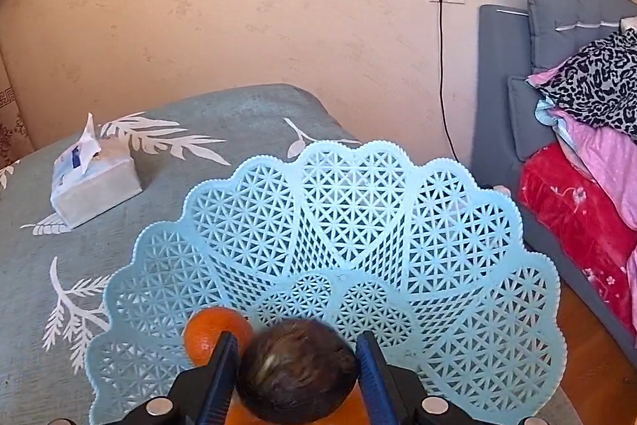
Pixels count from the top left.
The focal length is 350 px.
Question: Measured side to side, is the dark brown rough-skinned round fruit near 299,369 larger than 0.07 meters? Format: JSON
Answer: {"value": false}

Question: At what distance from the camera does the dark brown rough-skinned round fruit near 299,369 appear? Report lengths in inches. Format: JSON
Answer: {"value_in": 4.0}

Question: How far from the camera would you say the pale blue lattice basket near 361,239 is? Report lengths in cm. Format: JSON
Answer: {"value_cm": 21.1}

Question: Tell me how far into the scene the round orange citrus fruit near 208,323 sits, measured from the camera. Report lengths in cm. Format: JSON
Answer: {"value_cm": 15.9}

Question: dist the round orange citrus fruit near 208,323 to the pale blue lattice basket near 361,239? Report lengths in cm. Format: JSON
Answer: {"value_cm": 10.6}

